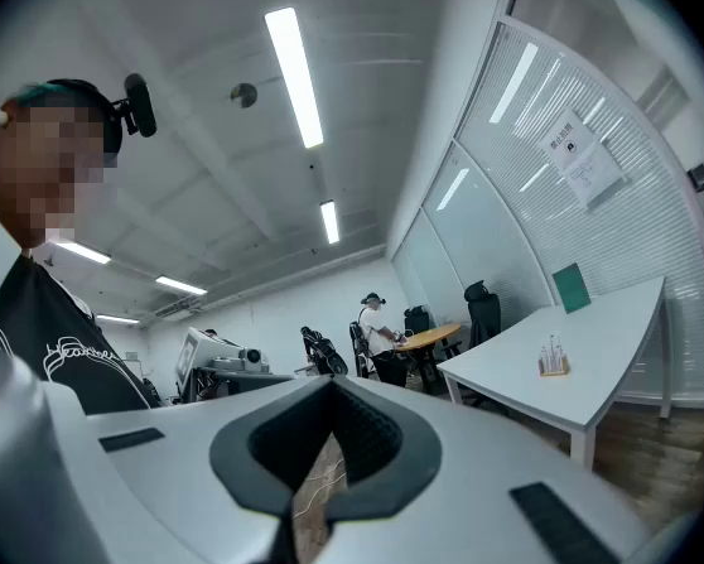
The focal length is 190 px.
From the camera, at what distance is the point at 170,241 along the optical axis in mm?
2696

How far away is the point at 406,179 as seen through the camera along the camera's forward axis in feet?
8.485

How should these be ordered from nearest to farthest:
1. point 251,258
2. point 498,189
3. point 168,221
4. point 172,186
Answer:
point 498,189, point 172,186, point 168,221, point 251,258

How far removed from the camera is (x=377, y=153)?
115.89 inches

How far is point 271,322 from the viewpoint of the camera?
14.952 feet

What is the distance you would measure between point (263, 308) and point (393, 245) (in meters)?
3.604

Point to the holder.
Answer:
(553, 364)

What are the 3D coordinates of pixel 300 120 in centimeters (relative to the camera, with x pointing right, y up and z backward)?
(-42.1, 141.4, -133.2)

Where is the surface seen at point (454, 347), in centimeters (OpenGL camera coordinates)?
(113.7, -71.5, -191.7)

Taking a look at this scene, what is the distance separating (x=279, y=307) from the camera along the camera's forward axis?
15.253 ft

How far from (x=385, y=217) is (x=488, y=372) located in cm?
368.8

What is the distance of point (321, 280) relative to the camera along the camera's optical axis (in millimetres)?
4801

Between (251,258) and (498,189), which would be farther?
(251,258)

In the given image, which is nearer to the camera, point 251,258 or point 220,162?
point 220,162

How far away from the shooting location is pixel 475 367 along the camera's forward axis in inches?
34.81

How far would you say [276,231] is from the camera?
412.0 cm

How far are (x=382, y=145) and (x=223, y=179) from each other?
2.597 metres

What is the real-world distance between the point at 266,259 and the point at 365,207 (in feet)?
9.001
